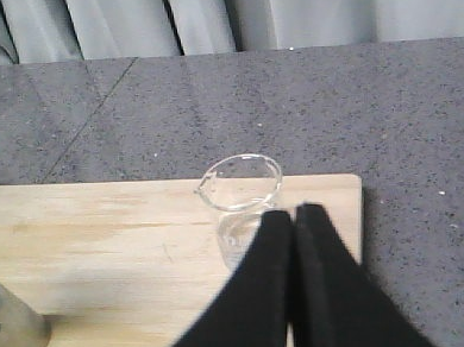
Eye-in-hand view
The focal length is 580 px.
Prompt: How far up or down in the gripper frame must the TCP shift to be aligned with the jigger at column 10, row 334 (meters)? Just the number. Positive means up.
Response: -0.163

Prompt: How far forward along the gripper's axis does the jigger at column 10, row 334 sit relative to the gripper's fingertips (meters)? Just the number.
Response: 0.154

